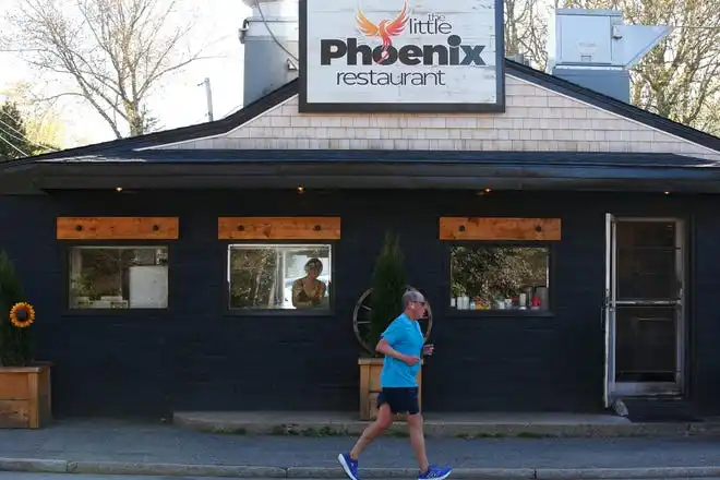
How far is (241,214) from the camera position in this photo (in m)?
11.4

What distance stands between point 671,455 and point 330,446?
3.58 m

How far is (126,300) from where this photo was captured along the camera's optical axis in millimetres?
11531

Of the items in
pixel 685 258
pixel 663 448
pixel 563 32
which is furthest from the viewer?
pixel 563 32

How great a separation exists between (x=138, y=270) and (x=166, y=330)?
2.81 ft

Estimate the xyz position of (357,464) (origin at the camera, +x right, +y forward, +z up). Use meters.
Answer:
(-0.02, 8.20, -2.02)

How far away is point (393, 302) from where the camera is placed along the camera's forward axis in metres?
10.6

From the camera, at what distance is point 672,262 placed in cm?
1177

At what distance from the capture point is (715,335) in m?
11.5

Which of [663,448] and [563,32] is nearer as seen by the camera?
[663,448]

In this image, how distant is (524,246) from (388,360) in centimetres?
403

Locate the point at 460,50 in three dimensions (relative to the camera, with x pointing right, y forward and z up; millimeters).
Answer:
(1277, 11523, 2395)

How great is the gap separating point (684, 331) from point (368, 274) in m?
4.09

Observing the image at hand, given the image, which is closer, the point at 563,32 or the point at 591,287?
the point at 591,287

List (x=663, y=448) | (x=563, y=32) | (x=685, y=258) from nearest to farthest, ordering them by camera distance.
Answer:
1. (x=663, y=448)
2. (x=685, y=258)
3. (x=563, y=32)

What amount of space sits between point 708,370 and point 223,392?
20.0ft

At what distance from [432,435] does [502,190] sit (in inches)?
120

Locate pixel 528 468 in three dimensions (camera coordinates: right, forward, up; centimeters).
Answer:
(164, 884, -222)

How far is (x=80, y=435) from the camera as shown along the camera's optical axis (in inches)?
402

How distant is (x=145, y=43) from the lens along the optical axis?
31.3m

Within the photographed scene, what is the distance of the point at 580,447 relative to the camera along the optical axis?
9.97 metres

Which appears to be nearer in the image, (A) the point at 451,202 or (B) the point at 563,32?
(A) the point at 451,202

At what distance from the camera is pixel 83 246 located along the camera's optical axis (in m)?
11.4
